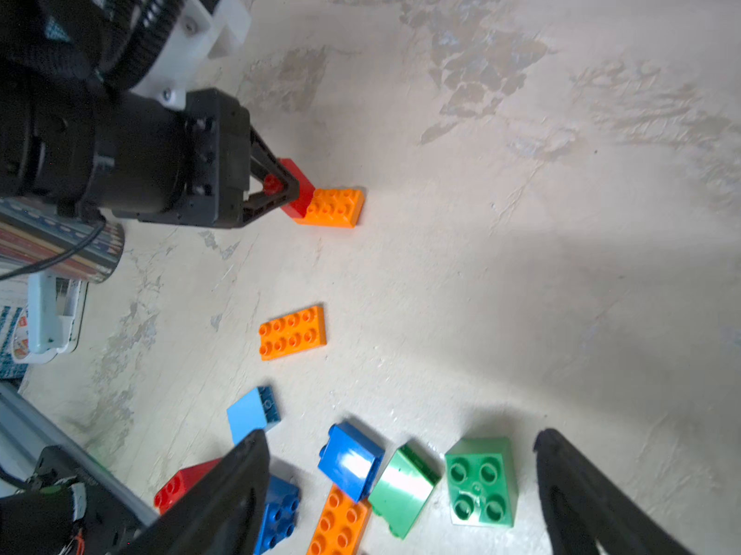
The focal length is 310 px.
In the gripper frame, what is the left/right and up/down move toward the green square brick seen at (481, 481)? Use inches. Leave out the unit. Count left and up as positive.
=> [-1.6, -3.1]
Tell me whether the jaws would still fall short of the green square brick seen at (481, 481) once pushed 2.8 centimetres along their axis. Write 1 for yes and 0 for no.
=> 1
